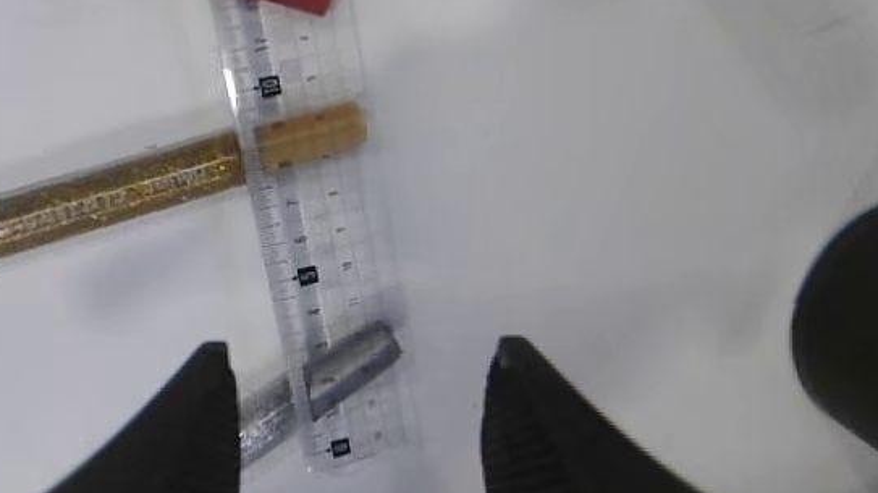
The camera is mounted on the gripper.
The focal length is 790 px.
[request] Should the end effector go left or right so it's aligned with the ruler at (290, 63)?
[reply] left
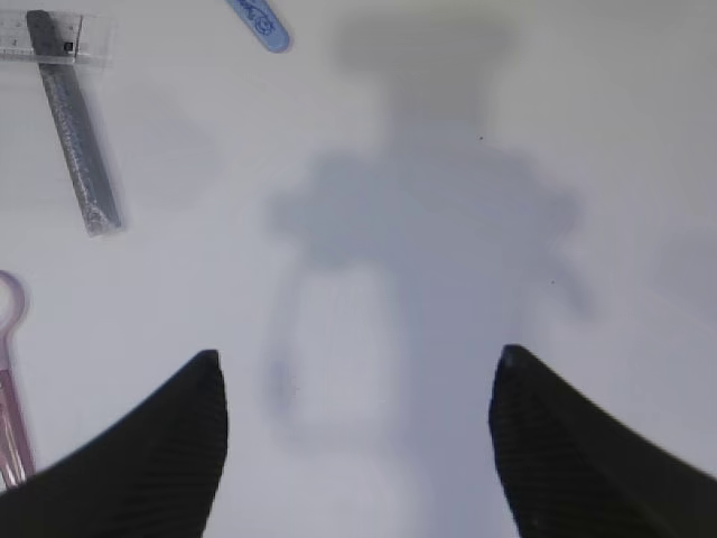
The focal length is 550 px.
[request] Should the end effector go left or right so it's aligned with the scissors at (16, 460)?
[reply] left
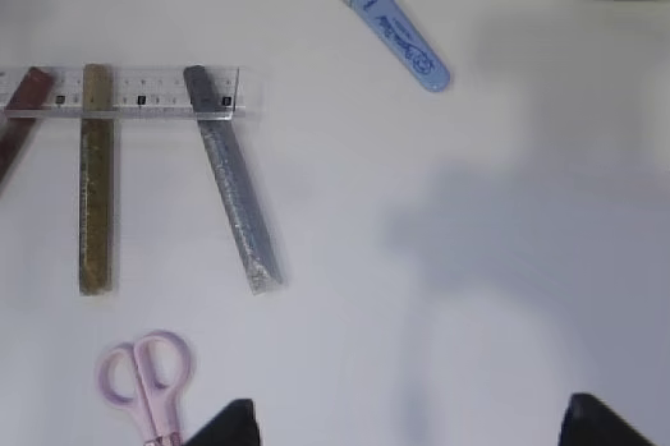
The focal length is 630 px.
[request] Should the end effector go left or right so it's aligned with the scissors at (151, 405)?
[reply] left
